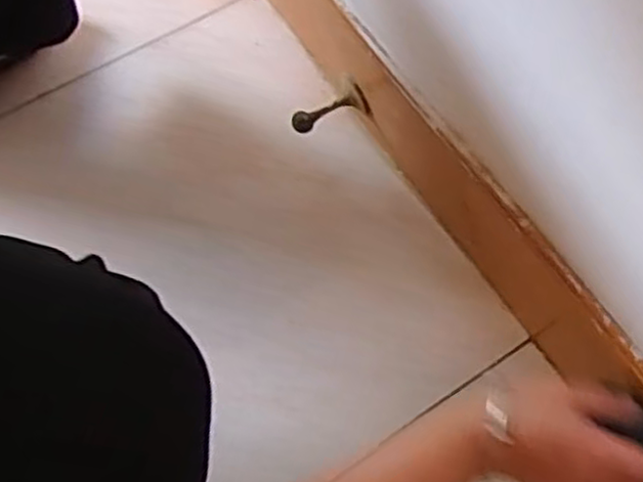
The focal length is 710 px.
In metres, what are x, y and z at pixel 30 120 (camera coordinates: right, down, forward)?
(-0.274, -0.118, 0.802)

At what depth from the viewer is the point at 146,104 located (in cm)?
79.5

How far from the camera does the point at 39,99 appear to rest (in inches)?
31.88

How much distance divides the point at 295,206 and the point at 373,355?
0.569 feet

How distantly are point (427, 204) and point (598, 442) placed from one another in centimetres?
32.8

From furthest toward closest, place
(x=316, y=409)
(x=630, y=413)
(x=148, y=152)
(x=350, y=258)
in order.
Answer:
(x=148, y=152), (x=350, y=258), (x=316, y=409), (x=630, y=413)

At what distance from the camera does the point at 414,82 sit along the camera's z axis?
1.737 ft

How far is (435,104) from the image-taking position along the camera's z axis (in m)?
0.511

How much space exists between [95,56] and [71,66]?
0.082 ft

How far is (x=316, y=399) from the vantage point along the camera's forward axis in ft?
1.982

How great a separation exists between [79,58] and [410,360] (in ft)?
1.584

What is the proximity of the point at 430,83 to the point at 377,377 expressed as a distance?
0.247 m

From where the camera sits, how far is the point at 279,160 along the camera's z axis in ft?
2.384

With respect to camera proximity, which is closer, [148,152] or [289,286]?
[289,286]

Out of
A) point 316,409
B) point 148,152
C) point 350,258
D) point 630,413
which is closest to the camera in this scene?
point 630,413

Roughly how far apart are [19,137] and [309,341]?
36.5 cm

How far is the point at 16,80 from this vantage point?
821 millimetres

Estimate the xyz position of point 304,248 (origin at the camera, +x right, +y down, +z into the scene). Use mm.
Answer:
(-11, 7, 682)

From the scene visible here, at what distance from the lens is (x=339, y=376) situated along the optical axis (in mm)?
609

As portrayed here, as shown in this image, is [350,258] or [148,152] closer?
[350,258]

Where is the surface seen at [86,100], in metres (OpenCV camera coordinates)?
(-0.225, -0.141, 0.808)

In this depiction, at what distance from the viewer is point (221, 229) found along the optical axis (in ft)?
2.333
